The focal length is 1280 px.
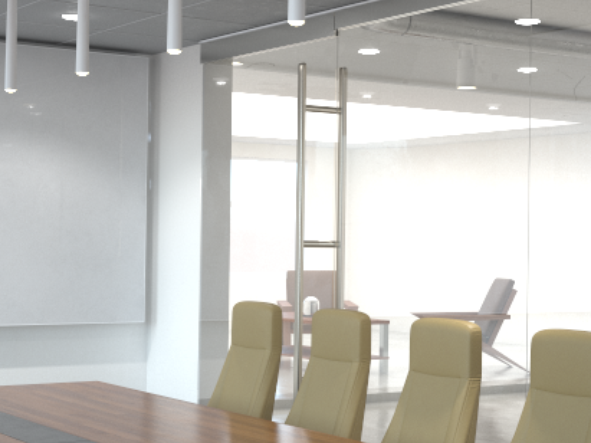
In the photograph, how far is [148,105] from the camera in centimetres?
1207

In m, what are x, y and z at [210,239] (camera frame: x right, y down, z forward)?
(-0.74, 0.16, 11.08)

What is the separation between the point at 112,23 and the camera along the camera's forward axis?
1036 cm

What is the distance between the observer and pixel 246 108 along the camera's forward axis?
1064cm

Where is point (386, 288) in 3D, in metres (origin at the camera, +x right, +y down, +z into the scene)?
(0.64, 0.47, 9.07)

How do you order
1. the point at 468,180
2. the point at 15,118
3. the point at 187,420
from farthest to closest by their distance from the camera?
1. the point at 15,118
2. the point at 468,180
3. the point at 187,420

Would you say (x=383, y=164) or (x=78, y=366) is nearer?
(x=383, y=164)

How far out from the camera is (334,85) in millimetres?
9636

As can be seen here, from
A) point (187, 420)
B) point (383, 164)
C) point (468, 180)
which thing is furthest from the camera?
point (383, 164)

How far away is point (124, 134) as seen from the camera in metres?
11.7

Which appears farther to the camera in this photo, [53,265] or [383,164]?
[53,265]

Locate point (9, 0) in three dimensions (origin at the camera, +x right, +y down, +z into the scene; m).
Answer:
(-1.71, -1.32, 7.58)

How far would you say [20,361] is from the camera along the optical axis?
11.3 meters

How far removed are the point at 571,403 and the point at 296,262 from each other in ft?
15.0

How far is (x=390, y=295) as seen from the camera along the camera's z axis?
904 centimetres

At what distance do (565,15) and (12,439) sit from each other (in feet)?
14.0

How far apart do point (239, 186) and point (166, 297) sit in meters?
1.63

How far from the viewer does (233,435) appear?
5.62 metres

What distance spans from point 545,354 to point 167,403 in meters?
2.17

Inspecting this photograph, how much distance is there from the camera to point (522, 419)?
5423 mm

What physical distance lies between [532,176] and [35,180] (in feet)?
16.3

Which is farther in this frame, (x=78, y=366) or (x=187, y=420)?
(x=78, y=366)

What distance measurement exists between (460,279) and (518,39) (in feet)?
5.25
